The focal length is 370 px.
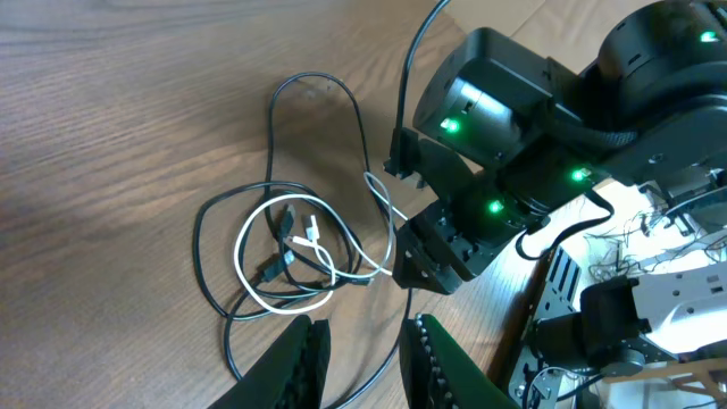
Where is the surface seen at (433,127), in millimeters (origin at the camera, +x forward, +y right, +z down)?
(217, 39, -45)

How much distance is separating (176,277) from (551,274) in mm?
514

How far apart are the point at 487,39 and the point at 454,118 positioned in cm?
4.5

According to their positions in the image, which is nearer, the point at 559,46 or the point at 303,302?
the point at 303,302

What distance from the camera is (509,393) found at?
0.417 metres

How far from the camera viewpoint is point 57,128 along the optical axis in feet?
1.079

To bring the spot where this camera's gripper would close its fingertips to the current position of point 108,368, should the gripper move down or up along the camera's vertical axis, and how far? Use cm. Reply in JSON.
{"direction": "down", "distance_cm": 8.8}

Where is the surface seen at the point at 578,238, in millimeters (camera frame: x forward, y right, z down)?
(696, 403, 63)

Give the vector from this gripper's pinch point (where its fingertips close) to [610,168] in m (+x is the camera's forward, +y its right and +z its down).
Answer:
(0.098, 0.130, -0.053)

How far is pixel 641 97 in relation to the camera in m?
0.176

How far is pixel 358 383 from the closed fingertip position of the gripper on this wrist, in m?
0.300

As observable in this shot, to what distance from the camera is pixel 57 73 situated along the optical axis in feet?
1.153

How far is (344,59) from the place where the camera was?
587 mm

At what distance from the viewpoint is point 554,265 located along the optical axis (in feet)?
1.897

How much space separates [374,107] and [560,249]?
0.386 m

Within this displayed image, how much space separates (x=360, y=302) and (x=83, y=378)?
0.794 ft

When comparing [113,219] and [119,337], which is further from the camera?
[113,219]

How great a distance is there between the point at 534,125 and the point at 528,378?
35.9 cm

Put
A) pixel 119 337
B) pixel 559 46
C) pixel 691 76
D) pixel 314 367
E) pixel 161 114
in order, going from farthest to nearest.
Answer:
pixel 559 46 > pixel 161 114 > pixel 119 337 > pixel 691 76 > pixel 314 367

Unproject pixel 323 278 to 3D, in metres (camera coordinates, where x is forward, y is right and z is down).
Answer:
(0.393, -0.046, 0.079)

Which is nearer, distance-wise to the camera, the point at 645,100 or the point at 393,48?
the point at 645,100

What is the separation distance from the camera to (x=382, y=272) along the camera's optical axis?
0.434m

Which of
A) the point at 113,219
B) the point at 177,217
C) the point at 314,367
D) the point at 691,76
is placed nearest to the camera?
the point at 314,367

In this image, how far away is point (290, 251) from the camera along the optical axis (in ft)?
1.257

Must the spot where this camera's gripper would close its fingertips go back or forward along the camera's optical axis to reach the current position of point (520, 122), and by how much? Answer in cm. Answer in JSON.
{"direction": "forward", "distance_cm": 11.3}

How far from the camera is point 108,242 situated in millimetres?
308

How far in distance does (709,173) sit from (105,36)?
0.528 metres
